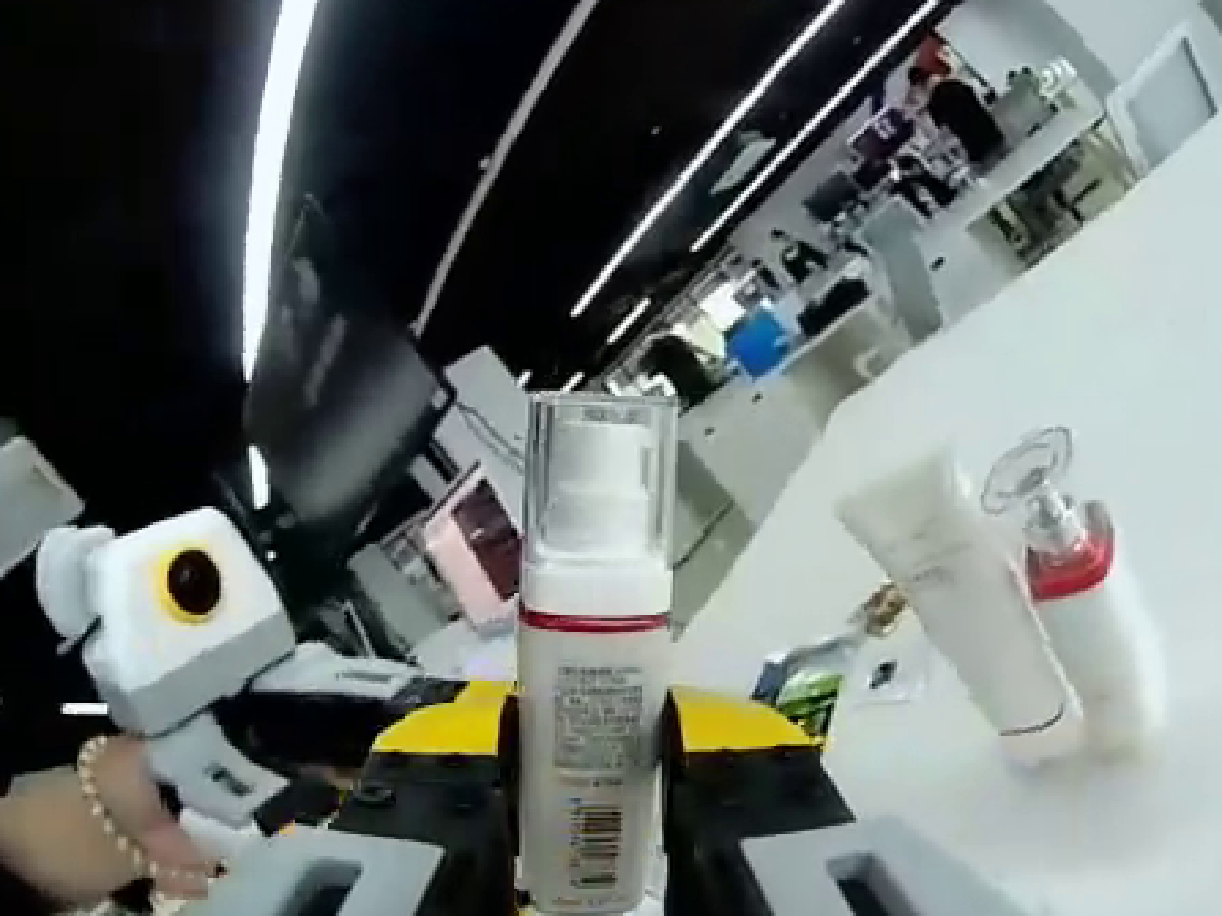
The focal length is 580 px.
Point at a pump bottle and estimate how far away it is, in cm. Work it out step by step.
Position in the image: (594, 657)
Edge pixels: (517, 652), (670, 656)
Apparent size = √((670 - 517)² + (656 - 652)²) = 153 px
True size ≈ 2.8 cm
Depth = focal length × true size / apparent size = 580 × 2.8 / 153 = 10.6 cm
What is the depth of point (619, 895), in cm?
10.2
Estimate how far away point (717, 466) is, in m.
3.20
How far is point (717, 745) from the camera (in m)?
0.09
